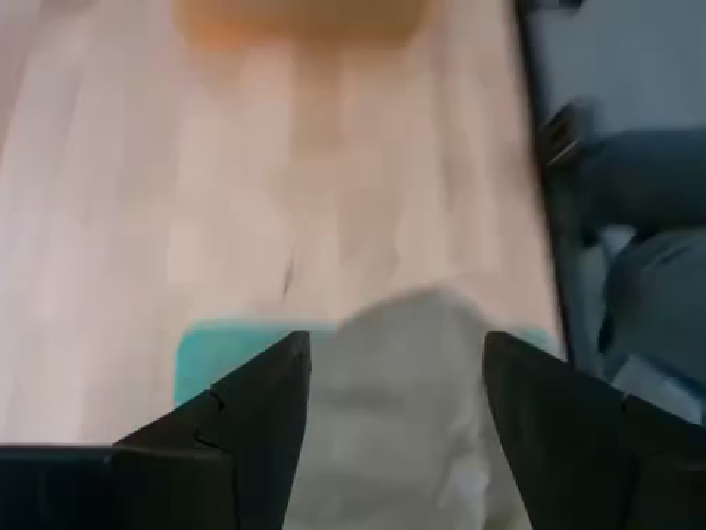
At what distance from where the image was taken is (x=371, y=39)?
469mm

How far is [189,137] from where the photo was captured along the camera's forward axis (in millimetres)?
402

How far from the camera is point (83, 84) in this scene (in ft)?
1.311

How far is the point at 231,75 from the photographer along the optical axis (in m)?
0.428

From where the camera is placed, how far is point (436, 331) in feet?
0.940

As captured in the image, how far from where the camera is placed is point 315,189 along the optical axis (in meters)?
0.408

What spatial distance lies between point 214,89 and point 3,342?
0.860 ft

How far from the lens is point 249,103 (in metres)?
0.422

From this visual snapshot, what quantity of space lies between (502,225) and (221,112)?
0.880ft

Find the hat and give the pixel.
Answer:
(397, 386)

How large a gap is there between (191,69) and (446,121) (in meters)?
0.238

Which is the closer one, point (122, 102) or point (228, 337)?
point (228, 337)

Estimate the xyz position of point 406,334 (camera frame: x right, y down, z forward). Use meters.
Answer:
(0.032, 0.042, 0.289)

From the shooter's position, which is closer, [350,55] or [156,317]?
[156,317]

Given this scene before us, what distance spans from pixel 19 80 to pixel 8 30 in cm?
5.3

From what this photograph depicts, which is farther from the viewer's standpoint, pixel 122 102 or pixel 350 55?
pixel 350 55

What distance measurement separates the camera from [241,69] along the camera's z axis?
1.417 feet

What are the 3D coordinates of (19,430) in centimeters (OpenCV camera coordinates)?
(-22.7, 11.3, 31.3)
